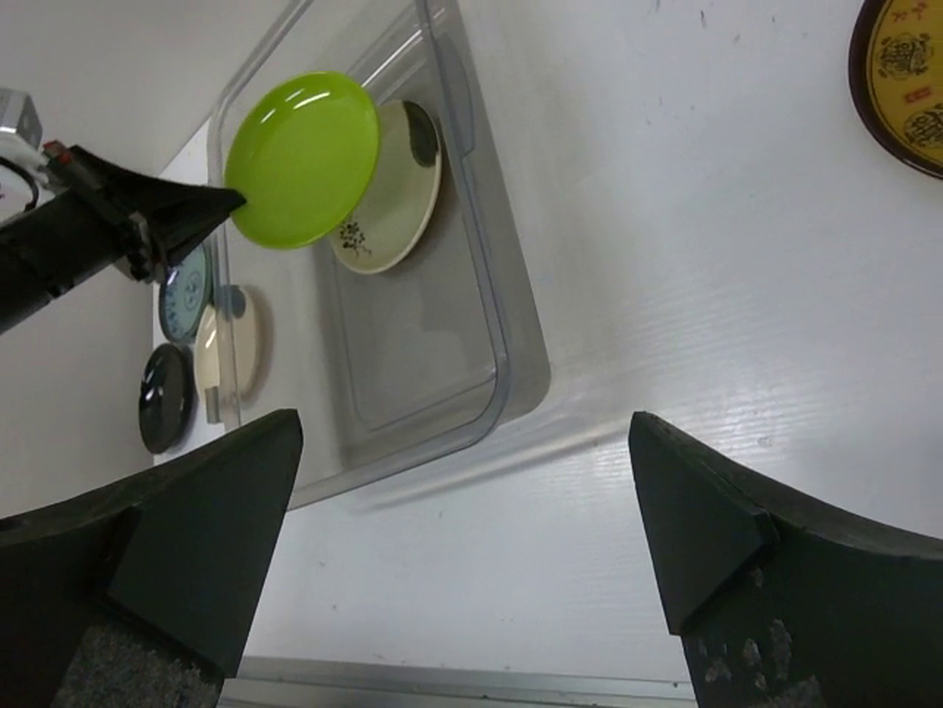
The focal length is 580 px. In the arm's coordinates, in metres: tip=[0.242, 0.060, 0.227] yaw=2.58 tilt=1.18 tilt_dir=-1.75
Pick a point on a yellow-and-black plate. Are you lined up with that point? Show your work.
Yellow-and-black plate: at (895, 58)
Where the gripper would land, going straight down: (744, 434)
Gap right in the picture ≈ 0.083 m
Gap up in the picture ≈ 0.175 m
Picture right, in the arm's axes = (cos(yaw), sin(yaw)) = (cos(2.58), sin(2.58)) = (-0.846, 0.533)
Picture up, in the arm's axes = (-sin(yaw), cos(yaw)) = (-0.533, -0.846)
Move = gap right × picture right + gap up × picture up = 0.083 × (-0.846, 0.533) + 0.175 × (-0.533, -0.846) = (-0.163, -0.104) m
Target = tip + move = (0.242, 0.060) + (-0.163, -0.104) = (0.079, -0.044) m
Distance to move = √((-0.163)² + (-0.104)²) = 0.193 m
Lined up (within 0.02 m)? 0.193 ≥ 0.02, so no
